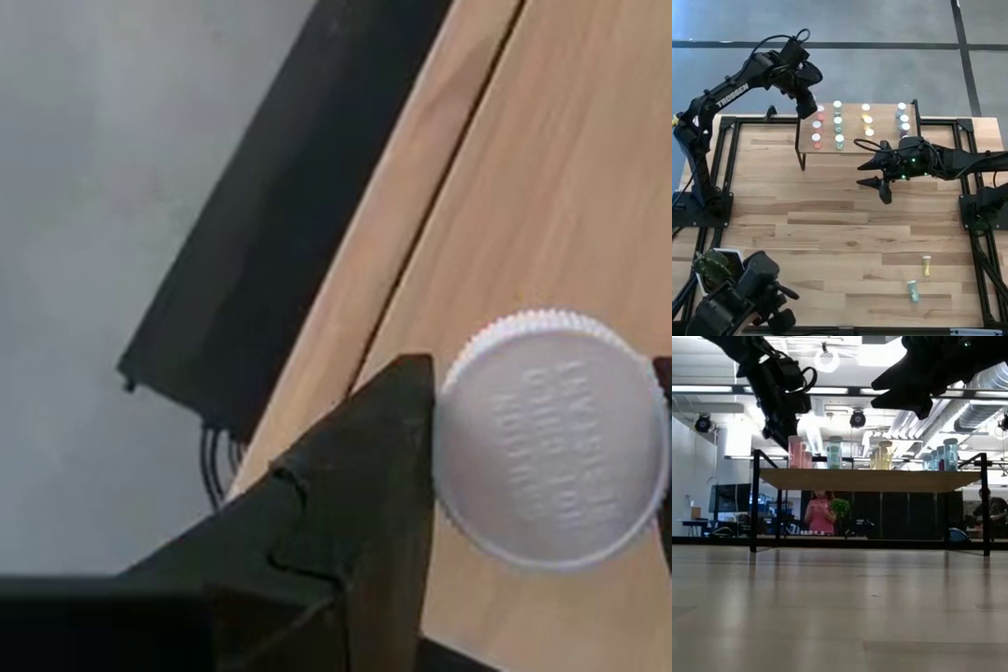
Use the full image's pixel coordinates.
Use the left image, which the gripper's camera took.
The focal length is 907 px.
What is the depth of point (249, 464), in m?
0.31
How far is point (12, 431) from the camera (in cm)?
112.0
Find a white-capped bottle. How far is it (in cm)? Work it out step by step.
Location: (550, 439)
Edges: (552, 310), (552, 570)
Apparent size = 570 - 310 = 260 px
Real size ≈ 2.8 cm
Depth = focal length * real size / apparent size = 907 * 2.8 / 260 = 9.8 cm
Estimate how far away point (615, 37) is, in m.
0.18
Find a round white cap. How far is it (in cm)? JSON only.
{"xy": [461, 470], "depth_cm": 9.6}
